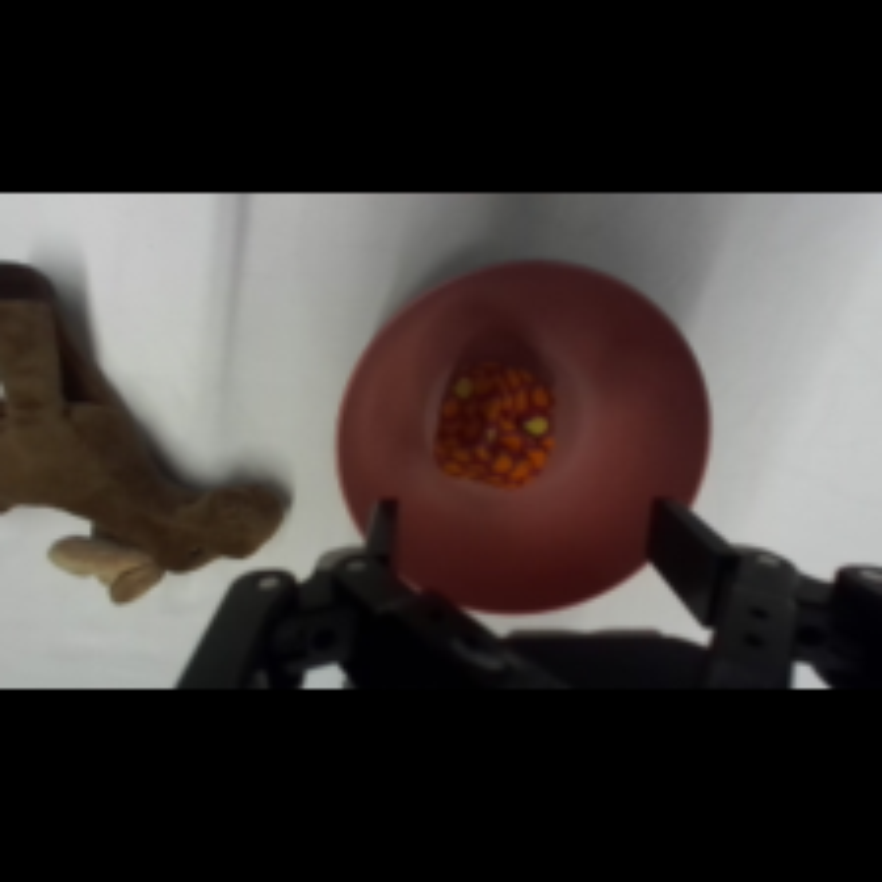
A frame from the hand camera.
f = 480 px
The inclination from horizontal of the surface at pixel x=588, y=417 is 23°.
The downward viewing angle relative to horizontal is 74°.
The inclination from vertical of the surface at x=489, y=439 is 80°.
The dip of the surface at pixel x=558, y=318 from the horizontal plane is 54°.
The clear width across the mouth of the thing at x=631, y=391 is 16.2 centimetres.
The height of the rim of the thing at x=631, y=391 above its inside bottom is 5.3 centimetres.
